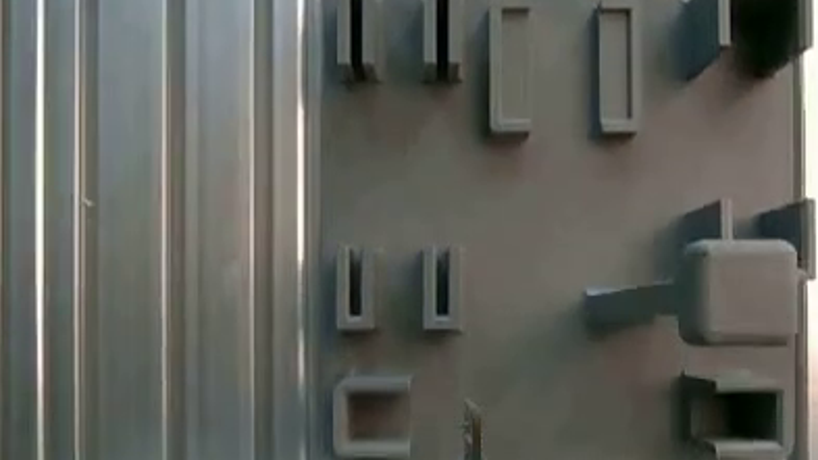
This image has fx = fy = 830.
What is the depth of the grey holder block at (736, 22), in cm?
34.9
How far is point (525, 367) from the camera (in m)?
0.36
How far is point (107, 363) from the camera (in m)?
0.37
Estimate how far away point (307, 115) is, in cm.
36.6
